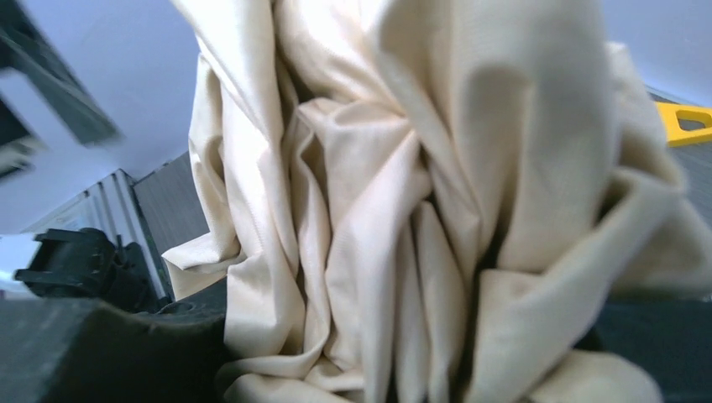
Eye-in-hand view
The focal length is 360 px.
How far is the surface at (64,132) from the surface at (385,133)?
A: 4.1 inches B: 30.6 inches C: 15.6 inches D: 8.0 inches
B: 30.6 inches
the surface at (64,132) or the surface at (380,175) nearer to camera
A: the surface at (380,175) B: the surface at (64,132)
A: the surface at (380,175)
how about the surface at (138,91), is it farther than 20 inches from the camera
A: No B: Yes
B: Yes
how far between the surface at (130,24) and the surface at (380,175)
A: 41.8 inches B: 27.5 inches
B: 27.5 inches
